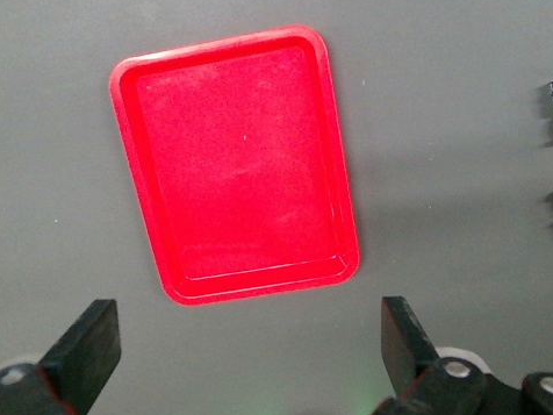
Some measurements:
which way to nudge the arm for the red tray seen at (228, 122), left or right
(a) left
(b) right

a

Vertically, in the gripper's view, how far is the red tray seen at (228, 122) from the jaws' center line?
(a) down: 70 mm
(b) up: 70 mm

b

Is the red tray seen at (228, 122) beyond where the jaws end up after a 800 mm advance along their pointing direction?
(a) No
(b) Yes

a

